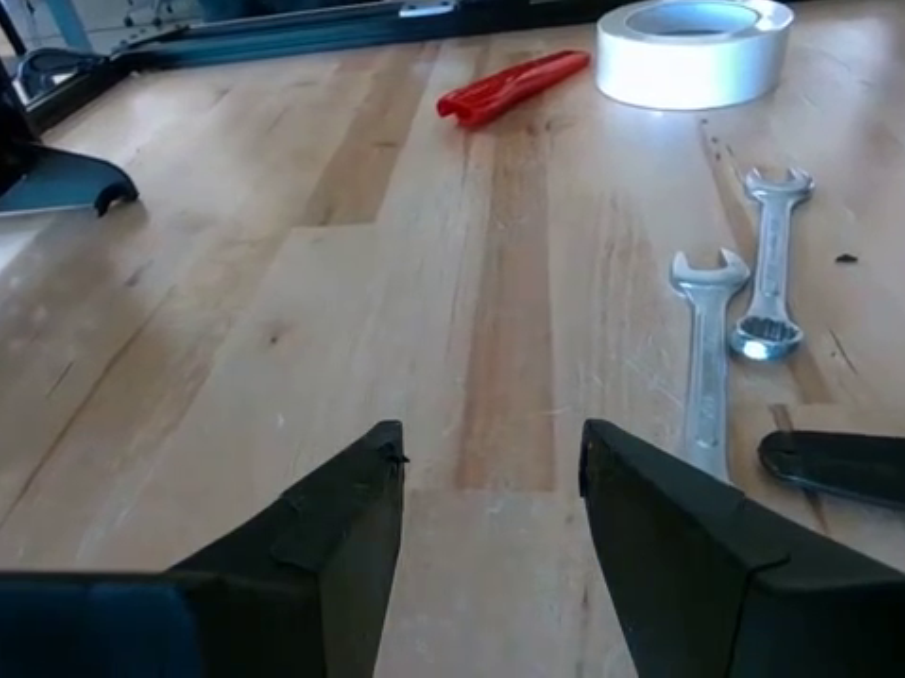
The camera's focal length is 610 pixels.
Which edge of the image, right or left, is the gripper closer to than the tape roll is? left
If this image were split down the middle into two tiles, which tile would hold the tape roll, left or right? right
